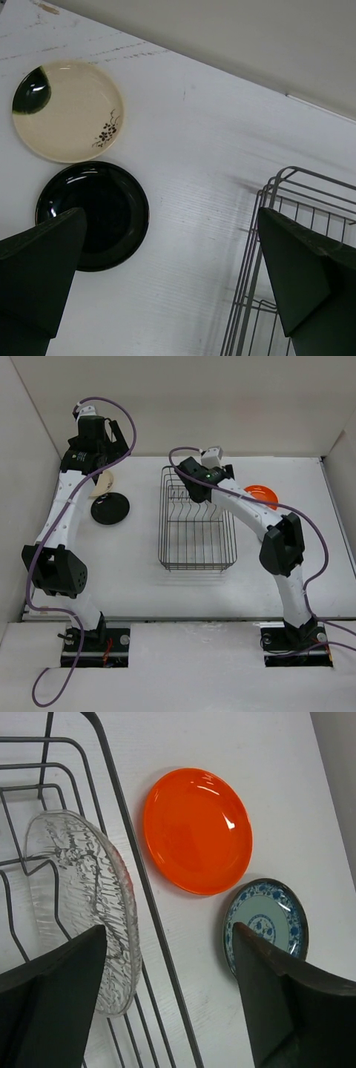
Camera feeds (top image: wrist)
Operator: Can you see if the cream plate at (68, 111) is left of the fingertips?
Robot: yes
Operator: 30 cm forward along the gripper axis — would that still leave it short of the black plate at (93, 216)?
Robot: no
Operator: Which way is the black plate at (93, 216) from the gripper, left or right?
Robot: Left for the black plate at (93, 216).
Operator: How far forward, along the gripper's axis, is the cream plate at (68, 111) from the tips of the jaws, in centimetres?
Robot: Something like 26.2 cm.
